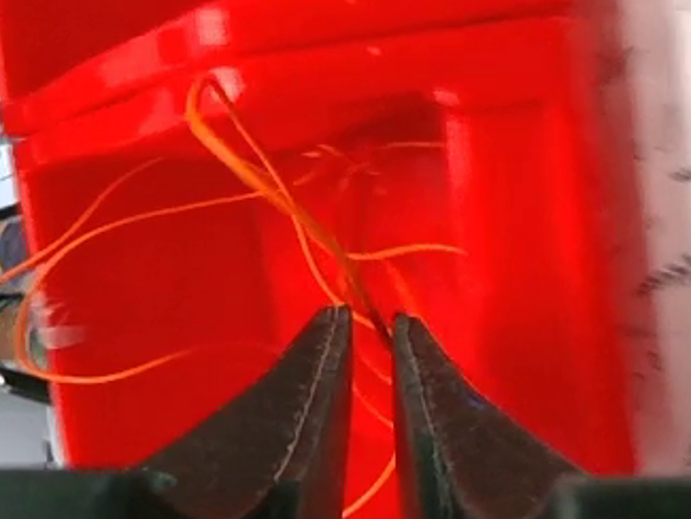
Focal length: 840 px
From the camera's viewpoint, the closer of point (213, 218) and point (171, 75) is point (171, 75).
In this image, the depth of point (213, 347) is roughly 28.9 cm.
Point (300, 454) has a depth from the camera of 8.5 cm.
The estimated distance from point (213, 218) to point (213, 347) is 4.4 cm.
The nearer to the camera, of point (194, 309) and point (294, 94), is point (294, 94).
